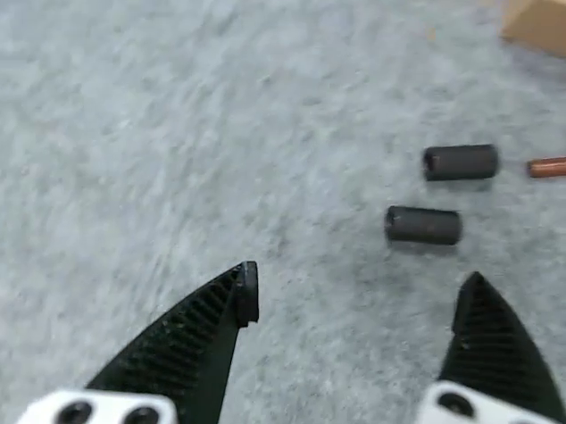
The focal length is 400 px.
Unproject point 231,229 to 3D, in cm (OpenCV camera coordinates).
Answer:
(-2.6, 0.9, 20.8)

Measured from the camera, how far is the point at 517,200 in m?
0.219

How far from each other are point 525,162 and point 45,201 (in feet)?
0.825

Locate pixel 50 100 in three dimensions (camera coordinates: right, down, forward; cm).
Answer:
(-12.2, -5.9, 21.0)

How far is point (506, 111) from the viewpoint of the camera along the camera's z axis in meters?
0.223

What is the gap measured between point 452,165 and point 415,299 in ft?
0.232

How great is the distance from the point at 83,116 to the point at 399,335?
0.651 feet

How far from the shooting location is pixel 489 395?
0.077 meters

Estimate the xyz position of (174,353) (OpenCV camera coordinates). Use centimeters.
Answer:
(-2.5, 3.2, 9.2)

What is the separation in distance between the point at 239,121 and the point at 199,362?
0.148 meters

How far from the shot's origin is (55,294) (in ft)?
0.657

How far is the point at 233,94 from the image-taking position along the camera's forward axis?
21.6 cm

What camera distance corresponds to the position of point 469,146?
20.9 centimetres

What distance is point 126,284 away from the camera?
0.665 feet

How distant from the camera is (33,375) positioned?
0.196m

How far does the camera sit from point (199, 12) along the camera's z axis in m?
0.220

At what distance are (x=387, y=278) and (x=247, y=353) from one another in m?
0.081

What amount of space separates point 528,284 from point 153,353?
19.9 cm
